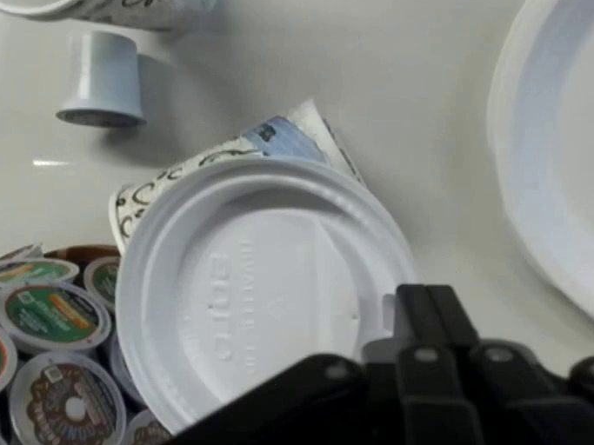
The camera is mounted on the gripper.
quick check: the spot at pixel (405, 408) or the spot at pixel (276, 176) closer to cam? the spot at pixel (405, 408)
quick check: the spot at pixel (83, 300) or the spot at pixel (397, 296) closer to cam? the spot at pixel (397, 296)
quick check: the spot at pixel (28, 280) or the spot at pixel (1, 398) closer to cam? the spot at pixel (1, 398)
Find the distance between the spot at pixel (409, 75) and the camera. 13.7 inches
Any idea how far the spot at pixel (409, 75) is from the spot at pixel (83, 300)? 8.0 inches
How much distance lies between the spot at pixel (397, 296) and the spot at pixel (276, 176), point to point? 2.5 inches
